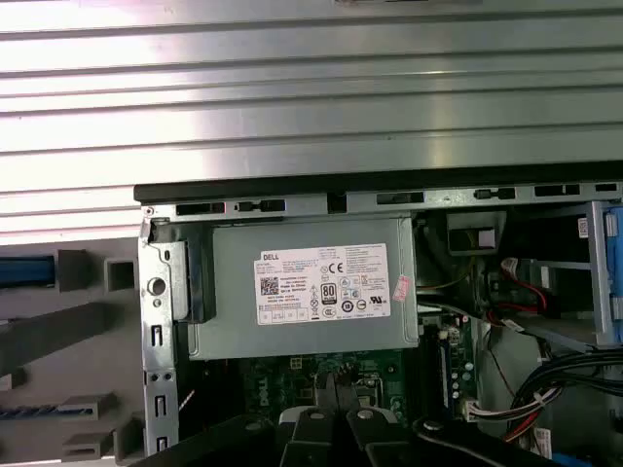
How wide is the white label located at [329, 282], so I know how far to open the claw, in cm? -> Approximately 4.2cm.
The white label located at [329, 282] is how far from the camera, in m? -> Looks like 0.224m.
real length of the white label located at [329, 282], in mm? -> Approximately 77mm.
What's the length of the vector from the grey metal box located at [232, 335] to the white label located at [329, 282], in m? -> 0.064m
